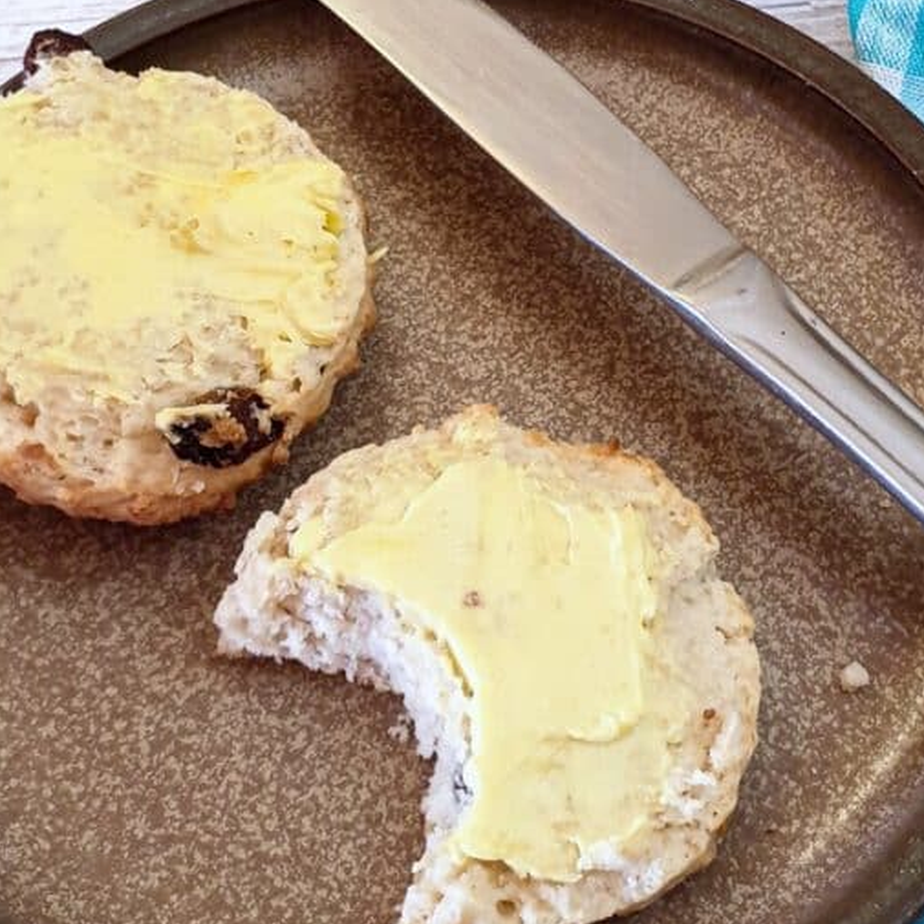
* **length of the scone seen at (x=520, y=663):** 61 mm
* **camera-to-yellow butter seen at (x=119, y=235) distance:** 341 mm
